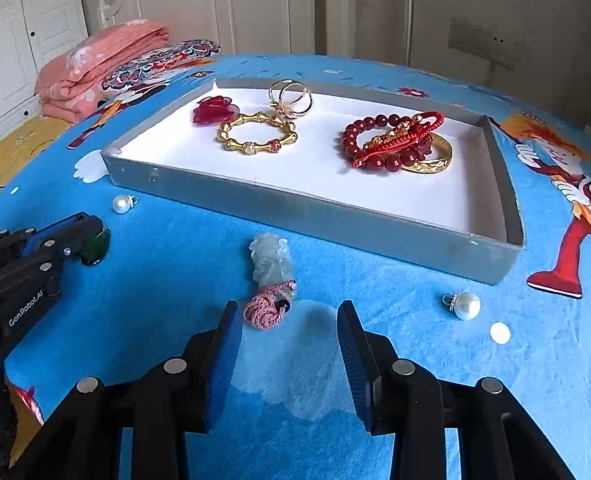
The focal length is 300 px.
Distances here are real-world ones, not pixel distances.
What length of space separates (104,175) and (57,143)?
0.205 metres

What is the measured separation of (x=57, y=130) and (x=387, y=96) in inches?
47.51

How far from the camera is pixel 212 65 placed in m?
0.438

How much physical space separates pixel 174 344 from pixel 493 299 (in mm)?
164

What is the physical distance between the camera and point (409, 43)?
22.71 inches

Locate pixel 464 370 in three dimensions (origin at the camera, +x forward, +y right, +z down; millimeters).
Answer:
(111, 76, 59)

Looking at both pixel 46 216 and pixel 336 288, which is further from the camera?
pixel 46 216

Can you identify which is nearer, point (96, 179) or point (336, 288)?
point (336, 288)

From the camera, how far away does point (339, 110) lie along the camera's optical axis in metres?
0.271

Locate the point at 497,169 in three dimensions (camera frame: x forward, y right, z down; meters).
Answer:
(0.174, 0.144, -0.050)

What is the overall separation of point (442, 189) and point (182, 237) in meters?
0.176

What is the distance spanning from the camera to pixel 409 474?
39mm

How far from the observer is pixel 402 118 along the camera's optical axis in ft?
0.758

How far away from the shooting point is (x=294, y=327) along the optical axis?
133 mm

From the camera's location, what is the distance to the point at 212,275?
0.155m

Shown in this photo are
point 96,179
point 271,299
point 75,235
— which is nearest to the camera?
point 271,299

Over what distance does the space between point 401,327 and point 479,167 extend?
0.160m

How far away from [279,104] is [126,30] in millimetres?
1111

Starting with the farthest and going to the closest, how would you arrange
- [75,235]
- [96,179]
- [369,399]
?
[96,179]
[75,235]
[369,399]

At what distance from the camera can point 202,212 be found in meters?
0.189

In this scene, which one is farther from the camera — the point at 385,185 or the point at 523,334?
the point at 385,185

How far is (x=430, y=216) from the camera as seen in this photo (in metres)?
0.174

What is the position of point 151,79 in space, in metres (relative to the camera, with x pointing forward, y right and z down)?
(0.429, -0.251, -0.281)
